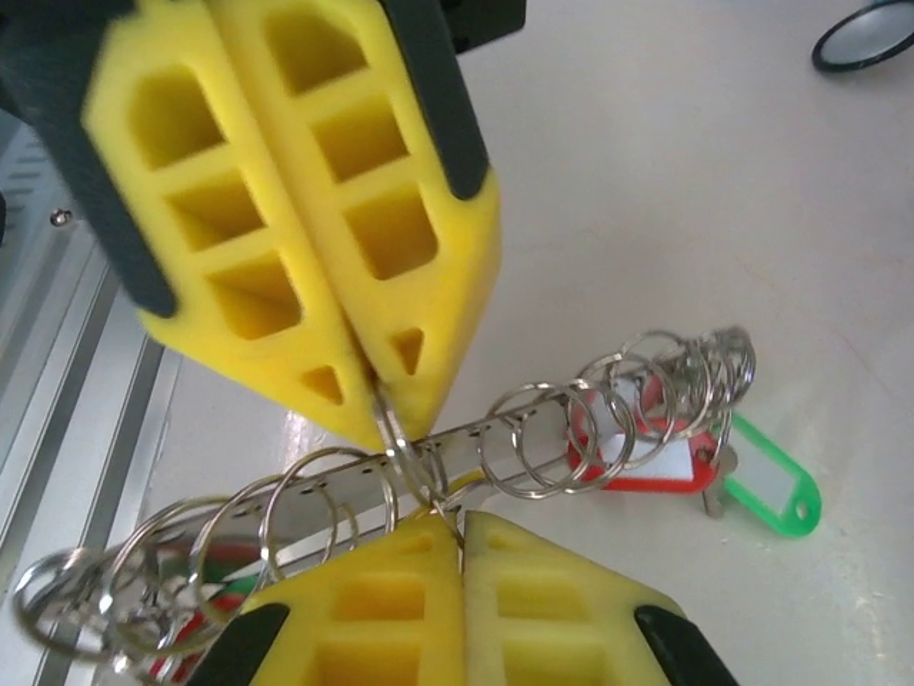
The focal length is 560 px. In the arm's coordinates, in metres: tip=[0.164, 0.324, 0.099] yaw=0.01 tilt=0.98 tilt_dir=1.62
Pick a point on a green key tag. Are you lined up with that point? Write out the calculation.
Green key tag: pixel (769, 482)
Going straight down, the gripper lands at: (477, 594)
Error right in the image: about 0.083 m
Error up in the image: about 0.026 m
Image right, in the arm's axes = (cos(yaw), sin(yaw)) = (cos(0.01), sin(0.01)) = (1.000, 0.010)
Image up, in the arm's axes = (-sin(yaw), cos(yaw)) = (-0.010, 1.000)
Move = error right * image right + error up * image up = 0.083 * (1.000, 0.010) + 0.026 * (-0.010, 1.000) = (0.083, 0.027) m
Goal = tip + move = (0.164, 0.324) + (0.083, 0.027) = (0.247, 0.351) m
Distance to move = sqrt(0.083^2 + 0.027^2) = 0.087 m
Lined up (within 0.02 m)? 0.087 >= 0.02, so no
